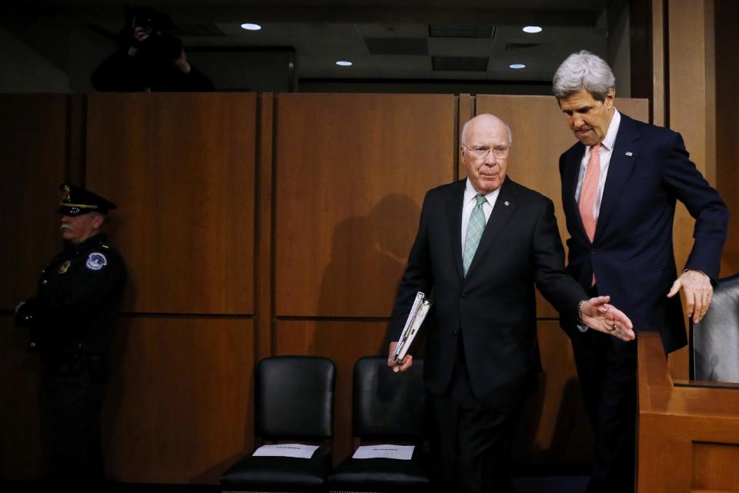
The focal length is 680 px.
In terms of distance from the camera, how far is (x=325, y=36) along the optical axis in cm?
751

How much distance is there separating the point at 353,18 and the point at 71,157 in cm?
295

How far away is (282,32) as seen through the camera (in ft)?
24.5

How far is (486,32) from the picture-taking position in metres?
7.31

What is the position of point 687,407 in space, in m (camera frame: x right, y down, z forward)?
(0.57, 0.29, 1.21)

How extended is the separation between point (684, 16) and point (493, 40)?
12.5ft

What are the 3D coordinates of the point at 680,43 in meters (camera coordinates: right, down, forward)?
(1.80, -1.18, 3.94)

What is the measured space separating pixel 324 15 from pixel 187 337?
3.38 meters

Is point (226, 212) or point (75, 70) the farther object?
point (75, 70)

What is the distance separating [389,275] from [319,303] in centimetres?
44

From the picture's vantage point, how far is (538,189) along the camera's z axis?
3881 millimetres

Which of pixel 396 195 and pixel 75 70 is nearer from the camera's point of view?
pixel 396 195

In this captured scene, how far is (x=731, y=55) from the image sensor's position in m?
4.01

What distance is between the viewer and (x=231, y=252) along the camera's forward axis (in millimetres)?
3945

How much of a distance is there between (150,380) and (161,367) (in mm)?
97

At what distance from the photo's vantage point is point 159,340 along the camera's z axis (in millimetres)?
3953

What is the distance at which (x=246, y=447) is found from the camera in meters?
3.95

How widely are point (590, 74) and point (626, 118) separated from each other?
24 centimetres

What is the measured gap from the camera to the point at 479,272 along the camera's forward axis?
8.73 ft

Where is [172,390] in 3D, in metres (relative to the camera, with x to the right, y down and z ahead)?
(-1.15, 0.84, 3.96)

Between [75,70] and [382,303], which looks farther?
[75,70]
